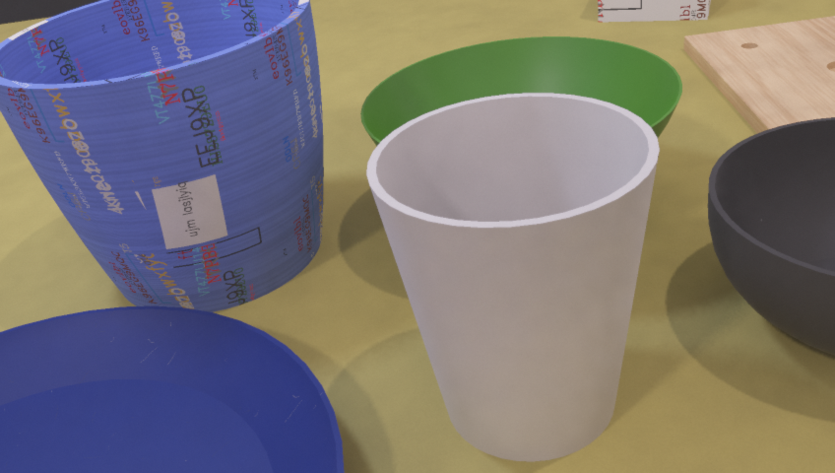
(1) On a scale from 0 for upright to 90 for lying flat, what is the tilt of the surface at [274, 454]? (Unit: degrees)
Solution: 57
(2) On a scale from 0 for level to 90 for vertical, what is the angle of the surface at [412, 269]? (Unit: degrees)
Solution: 82
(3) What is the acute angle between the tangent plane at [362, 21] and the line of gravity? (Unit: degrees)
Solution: 90
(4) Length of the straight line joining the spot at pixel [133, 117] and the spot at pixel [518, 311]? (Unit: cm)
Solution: 18
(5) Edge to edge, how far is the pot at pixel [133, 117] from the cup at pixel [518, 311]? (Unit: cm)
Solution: 8
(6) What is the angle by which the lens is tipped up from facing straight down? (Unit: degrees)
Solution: 58
